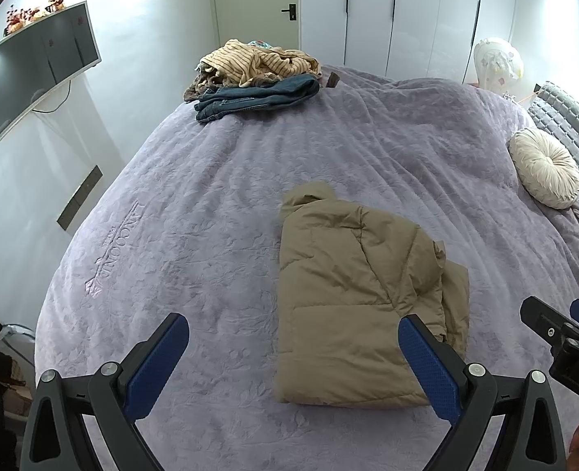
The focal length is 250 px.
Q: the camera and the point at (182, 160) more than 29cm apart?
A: yes
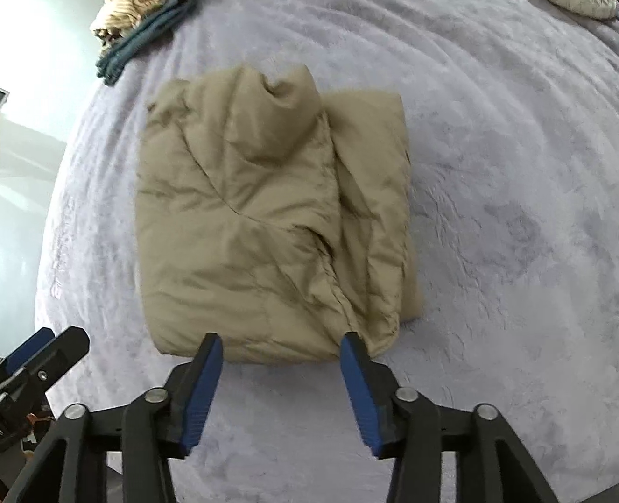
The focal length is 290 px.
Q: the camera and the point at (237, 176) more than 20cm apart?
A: yes
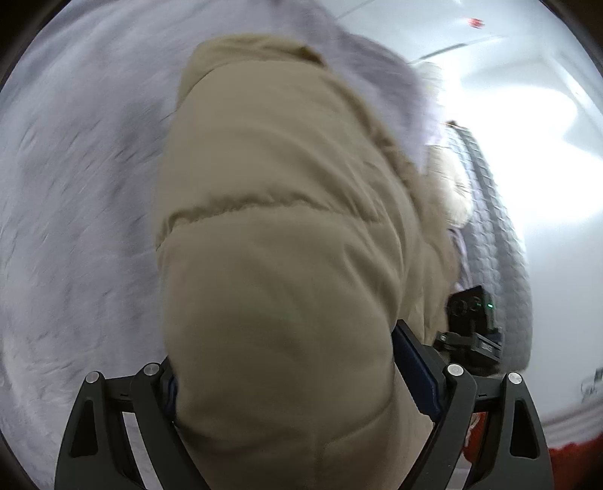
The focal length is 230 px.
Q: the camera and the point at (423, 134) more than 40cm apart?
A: yes
